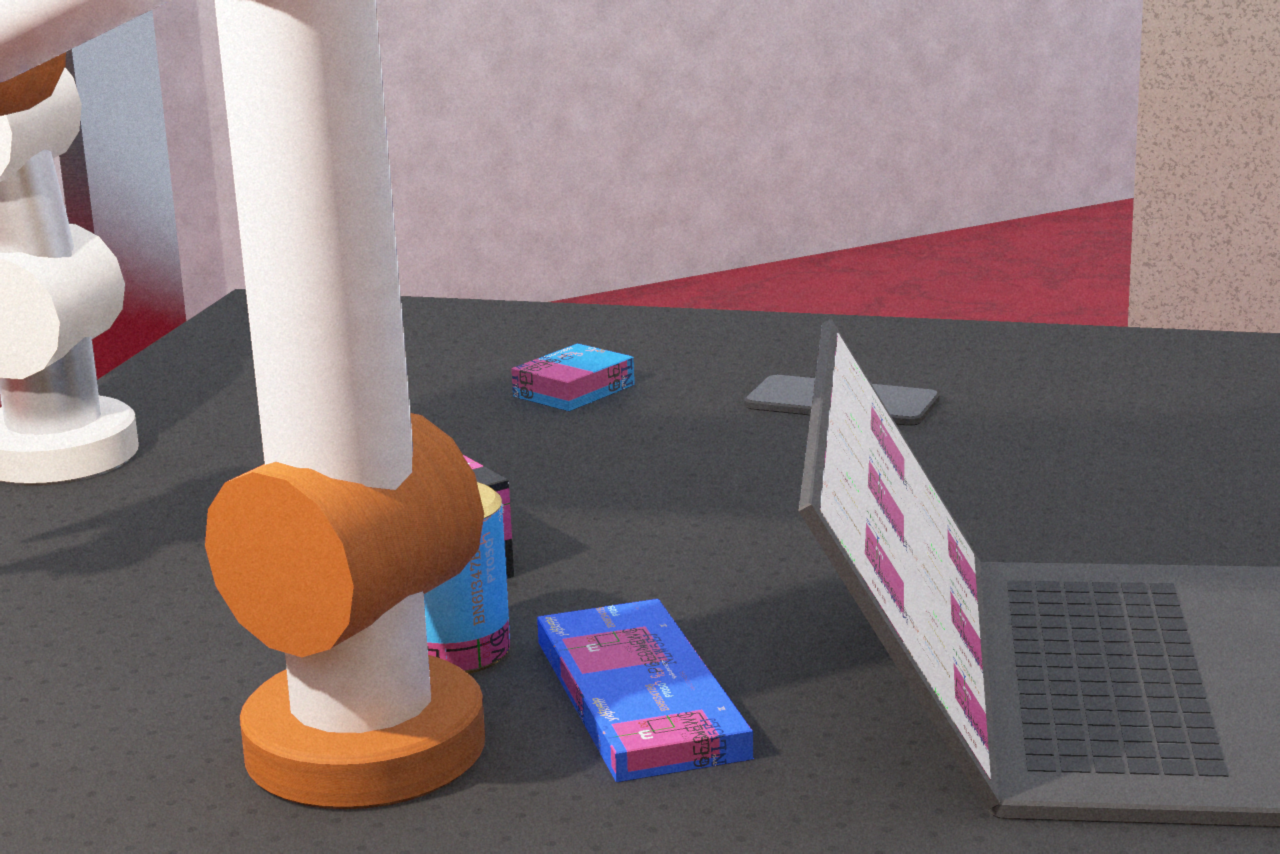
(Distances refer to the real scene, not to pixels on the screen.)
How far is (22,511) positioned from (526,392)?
1.464 ft

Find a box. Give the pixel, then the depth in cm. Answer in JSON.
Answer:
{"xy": [573, 377], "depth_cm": 185.3}

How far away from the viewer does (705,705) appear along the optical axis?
1.284 metres

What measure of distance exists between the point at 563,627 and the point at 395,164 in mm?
2937

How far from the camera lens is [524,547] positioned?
157.2 centimetres

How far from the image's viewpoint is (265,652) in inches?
55.88

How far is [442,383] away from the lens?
193.6 centimetres

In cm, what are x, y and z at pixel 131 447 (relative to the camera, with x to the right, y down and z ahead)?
(-42.1, 1.7, 176.9)

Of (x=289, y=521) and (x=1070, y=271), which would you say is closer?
(x=289, y=521)

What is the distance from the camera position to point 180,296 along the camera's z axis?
12.080ft

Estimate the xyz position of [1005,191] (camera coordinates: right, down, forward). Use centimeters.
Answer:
(84.7, -54.6, 495.4)

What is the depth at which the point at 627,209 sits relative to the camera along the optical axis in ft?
14.760

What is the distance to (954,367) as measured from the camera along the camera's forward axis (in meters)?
1.931

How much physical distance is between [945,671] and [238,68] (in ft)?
1.689

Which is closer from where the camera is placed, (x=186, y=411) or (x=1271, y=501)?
(x=1271, y=501)

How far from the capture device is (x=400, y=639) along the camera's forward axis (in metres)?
1.229

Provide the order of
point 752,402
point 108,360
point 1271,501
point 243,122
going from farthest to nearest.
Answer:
1. point 108,360
2. point 752,402
3. point 1271,501
4. point 243,122

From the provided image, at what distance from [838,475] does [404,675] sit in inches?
10.86
